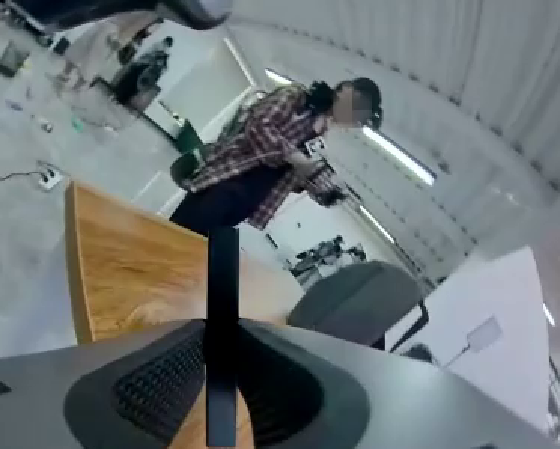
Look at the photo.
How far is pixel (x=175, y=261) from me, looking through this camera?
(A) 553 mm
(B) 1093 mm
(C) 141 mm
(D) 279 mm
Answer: D
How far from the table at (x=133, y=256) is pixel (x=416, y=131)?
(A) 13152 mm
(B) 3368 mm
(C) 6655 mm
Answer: B
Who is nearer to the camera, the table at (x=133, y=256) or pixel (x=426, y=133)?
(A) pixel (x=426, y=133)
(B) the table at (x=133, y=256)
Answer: B
